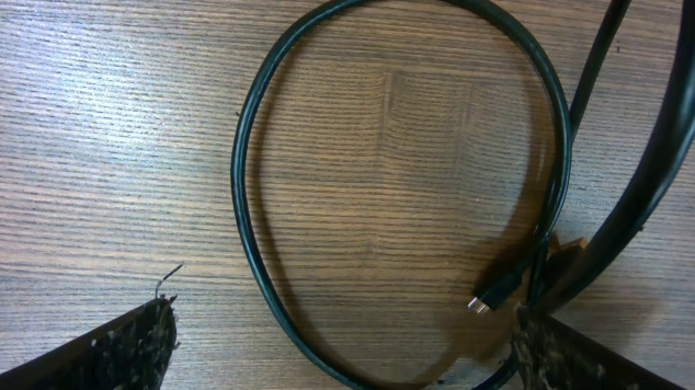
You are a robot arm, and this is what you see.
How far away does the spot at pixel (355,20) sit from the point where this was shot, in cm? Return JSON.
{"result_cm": 14.9}
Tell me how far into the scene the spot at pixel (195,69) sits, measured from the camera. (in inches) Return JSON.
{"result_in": 5.7}
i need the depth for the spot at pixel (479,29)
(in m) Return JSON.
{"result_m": 0.156}
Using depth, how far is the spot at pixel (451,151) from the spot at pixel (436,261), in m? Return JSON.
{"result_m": 0.052}
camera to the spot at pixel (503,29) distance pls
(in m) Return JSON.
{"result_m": 0.155}
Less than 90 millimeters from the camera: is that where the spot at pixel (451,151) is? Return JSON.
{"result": false}
